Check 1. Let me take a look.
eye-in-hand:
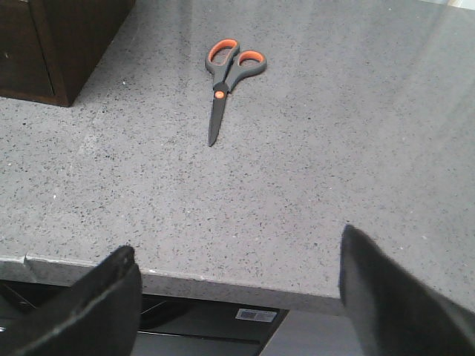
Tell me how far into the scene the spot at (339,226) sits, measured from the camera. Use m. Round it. 0.34
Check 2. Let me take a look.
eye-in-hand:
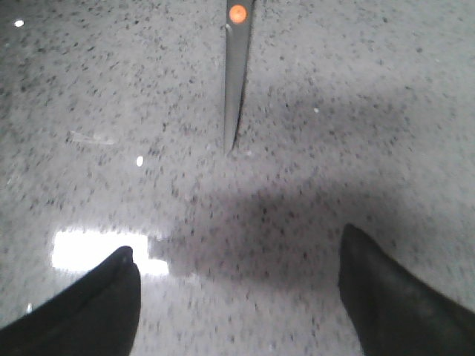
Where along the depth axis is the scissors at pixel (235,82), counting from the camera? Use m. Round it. 0.22
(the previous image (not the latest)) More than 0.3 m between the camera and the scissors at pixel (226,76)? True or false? true
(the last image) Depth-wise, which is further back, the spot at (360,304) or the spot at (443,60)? spot at (443,60)
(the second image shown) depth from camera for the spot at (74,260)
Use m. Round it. 0.21
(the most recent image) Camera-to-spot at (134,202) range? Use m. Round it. 0.21
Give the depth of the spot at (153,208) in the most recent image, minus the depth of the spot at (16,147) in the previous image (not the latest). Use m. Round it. -0.13
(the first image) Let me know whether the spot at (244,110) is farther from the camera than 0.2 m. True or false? true
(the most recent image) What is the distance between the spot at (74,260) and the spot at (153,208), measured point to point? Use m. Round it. 0.05
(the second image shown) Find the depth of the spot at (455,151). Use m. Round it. 0.22
